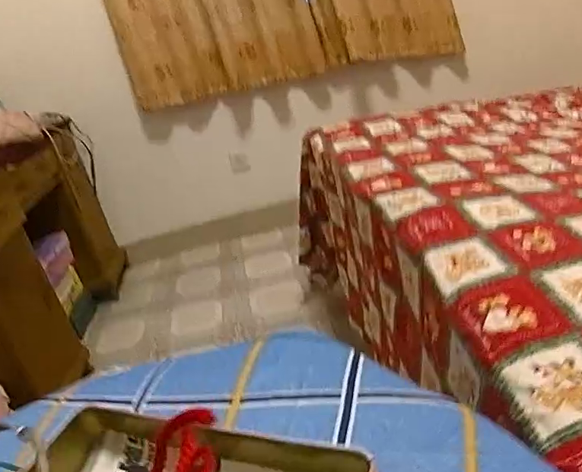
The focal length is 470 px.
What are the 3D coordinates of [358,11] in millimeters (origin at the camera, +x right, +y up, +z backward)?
(351, 989, -1867)

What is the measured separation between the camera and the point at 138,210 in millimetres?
2162

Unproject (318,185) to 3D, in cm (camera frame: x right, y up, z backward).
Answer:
(7.6, 13.6, -124.1)

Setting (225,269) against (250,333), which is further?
(225,269)

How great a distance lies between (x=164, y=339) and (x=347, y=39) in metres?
1.440

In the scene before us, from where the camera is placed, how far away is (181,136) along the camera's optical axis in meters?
2.066

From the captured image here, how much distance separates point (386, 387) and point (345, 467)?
0.291 ft

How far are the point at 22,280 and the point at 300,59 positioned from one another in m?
1.444

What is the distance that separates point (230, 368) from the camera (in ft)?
1.119

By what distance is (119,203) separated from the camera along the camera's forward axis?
2127 mm

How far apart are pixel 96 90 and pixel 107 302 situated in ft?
3.202

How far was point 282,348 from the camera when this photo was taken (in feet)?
1.172

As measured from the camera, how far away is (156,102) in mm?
1928

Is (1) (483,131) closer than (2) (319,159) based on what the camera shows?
Yes

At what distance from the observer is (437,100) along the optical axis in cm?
215.7

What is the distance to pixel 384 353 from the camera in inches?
32.02

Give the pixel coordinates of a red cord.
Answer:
(186,464)

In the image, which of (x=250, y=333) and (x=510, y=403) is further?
(x=250, y=333)
